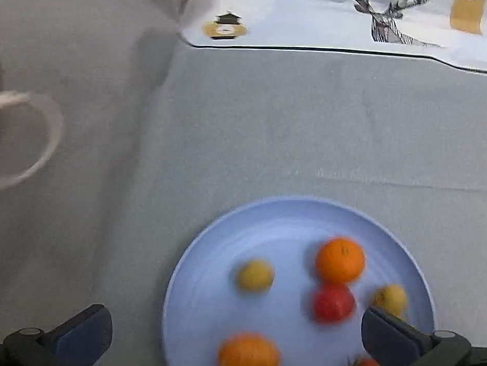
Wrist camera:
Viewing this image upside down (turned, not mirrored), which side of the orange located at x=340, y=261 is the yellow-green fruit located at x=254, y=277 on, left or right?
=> Right.
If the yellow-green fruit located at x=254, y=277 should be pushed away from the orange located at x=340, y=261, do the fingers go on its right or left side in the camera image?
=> Right.
